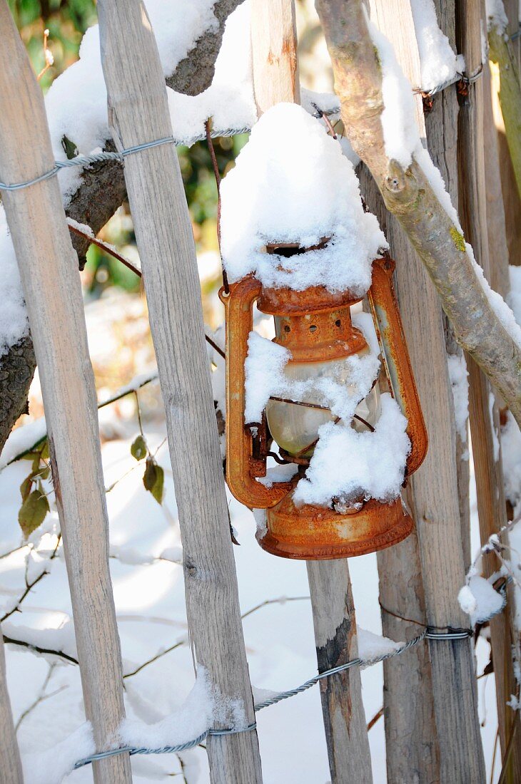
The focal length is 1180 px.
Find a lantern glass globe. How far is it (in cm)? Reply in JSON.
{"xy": [309, 418], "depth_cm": 84.8}
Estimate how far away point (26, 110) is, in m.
0.82
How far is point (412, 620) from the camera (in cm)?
106.9
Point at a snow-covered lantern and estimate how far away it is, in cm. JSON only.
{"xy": [315, 351], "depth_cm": 82.2}
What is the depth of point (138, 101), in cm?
84.8
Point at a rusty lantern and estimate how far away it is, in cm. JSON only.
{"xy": [300, 423], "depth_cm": 85.2}
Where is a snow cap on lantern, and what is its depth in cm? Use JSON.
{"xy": [297, 209], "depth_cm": 80.3}
